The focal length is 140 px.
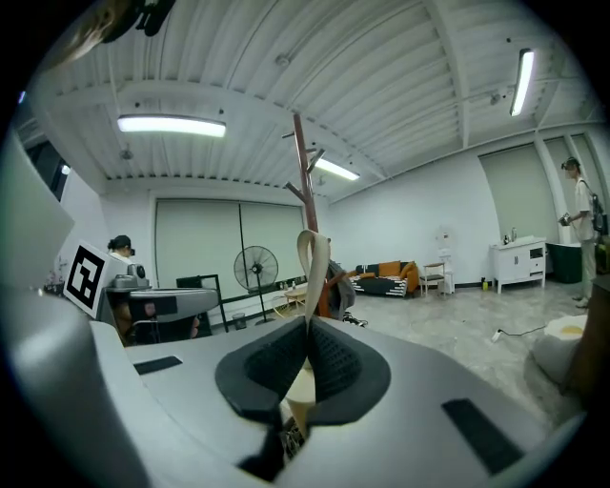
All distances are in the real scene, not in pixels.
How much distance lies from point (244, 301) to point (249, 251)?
4.948ft

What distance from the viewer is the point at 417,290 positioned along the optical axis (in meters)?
3.354

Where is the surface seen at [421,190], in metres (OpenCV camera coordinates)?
(3.155, -1.602, 3.227)

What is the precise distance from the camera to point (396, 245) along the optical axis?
3944 mm

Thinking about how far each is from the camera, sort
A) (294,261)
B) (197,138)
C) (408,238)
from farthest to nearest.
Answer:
(294,261) → (408,238) → (197,138)

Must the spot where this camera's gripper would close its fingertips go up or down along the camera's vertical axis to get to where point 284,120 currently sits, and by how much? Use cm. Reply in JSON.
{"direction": "up", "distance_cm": 194.7}

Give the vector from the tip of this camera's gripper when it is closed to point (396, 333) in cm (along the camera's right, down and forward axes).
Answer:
(141.9, 128.5, 177.0)

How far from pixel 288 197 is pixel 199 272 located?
11.063 ft

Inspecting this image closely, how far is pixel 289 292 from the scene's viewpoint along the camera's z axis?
144.28 inches

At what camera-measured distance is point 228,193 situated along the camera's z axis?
133.41 inches

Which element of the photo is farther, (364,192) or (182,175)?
(364,192)

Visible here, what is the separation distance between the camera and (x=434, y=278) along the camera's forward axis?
2526 mm

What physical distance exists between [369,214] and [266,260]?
12.017 ft

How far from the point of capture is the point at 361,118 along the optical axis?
1.968 meters

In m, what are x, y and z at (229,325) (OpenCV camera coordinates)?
(-1.870, 1.856, 2.994)

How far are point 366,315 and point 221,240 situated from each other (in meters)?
3.881

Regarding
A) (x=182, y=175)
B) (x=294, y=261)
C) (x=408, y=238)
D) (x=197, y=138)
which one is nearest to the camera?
(x=197, y=138)

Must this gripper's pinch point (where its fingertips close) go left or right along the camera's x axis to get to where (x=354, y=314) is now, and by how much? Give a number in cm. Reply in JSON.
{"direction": "right", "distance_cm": 105.4}

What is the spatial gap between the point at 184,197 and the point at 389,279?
5.515 m

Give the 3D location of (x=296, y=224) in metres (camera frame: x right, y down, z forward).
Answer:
(-0.364, -0.837, 5.065)

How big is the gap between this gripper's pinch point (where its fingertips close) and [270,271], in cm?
302.3

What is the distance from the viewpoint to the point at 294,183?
13.872ft

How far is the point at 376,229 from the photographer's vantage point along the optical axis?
14.663 ft

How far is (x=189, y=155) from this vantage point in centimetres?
211.4

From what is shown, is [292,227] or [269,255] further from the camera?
[292,227]

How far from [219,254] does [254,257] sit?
3.803ft

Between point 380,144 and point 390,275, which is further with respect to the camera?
point 390,275
